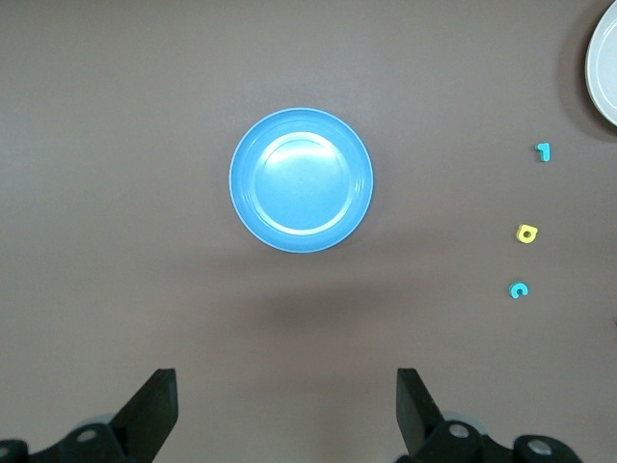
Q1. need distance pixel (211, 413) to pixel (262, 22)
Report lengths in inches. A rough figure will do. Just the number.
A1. 23

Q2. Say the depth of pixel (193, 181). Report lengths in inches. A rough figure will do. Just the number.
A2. 21

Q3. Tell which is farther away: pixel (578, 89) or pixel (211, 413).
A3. pixel (211, 413)

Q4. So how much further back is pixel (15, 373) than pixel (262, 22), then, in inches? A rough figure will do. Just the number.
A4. 4

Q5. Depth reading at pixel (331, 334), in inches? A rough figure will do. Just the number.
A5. 23

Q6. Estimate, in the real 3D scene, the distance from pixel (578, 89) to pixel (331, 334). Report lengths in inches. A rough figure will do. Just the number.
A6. 19

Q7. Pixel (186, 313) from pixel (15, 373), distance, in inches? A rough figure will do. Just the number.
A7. 12

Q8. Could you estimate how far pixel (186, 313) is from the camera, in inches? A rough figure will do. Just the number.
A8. 22

